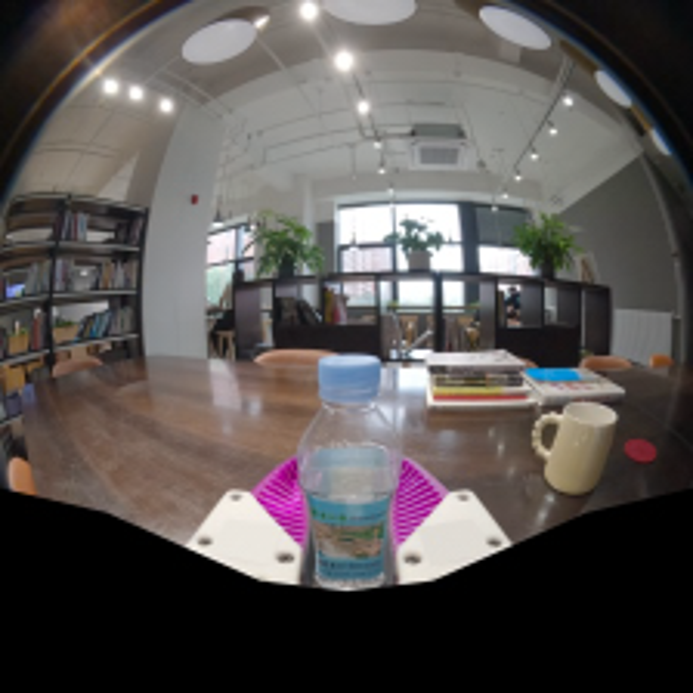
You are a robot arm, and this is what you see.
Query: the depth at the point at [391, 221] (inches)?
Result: 232.1 inches
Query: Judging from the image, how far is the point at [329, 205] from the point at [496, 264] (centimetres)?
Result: 425.7 centimetres
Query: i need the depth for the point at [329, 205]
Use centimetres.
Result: 606.3 centimetres
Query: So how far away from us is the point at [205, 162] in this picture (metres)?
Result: 2.628 metres
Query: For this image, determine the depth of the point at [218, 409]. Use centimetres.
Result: 51.7 centimetres
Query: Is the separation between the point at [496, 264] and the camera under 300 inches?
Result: yes
